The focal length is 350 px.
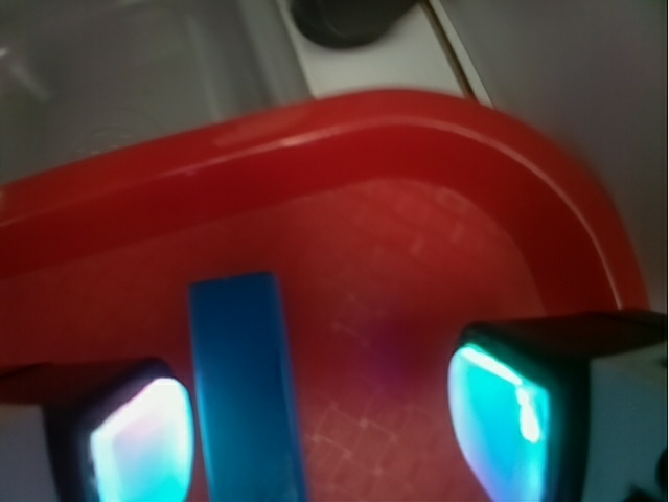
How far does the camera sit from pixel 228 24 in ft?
0.332

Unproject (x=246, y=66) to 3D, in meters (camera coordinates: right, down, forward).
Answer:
(-0.021, -0.056, 0.099)

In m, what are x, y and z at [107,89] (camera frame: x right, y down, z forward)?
(-0.061, -0.048, 0.096)

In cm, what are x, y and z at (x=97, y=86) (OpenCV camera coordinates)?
(-6.4, -5.0, 9.5)

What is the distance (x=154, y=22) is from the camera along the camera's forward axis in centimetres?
10.0

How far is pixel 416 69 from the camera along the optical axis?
0.101 meters

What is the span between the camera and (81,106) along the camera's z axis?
3.73 inches

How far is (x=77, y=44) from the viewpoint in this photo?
0.097 metres

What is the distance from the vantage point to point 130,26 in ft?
0.326

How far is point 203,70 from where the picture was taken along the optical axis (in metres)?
0.099

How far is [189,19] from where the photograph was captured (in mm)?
101

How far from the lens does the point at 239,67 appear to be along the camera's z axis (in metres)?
0.099
